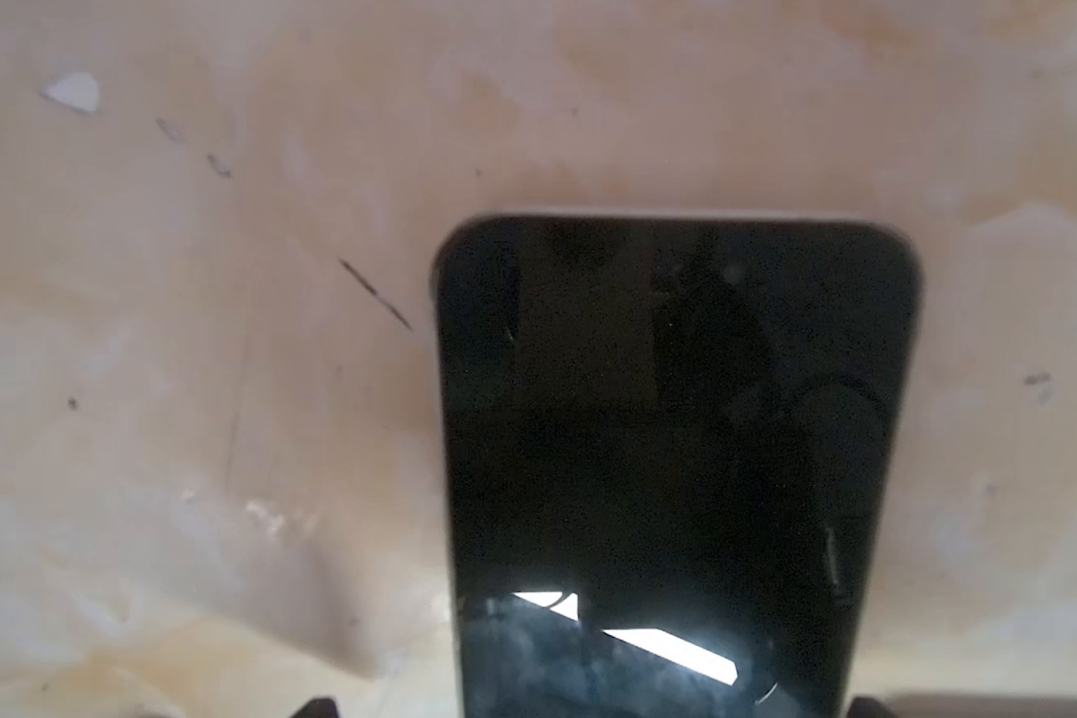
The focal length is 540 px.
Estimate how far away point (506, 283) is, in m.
0.083
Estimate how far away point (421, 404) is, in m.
0.091
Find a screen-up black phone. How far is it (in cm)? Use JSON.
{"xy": [640, 449], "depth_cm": 9.0}
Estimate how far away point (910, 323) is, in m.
0.086
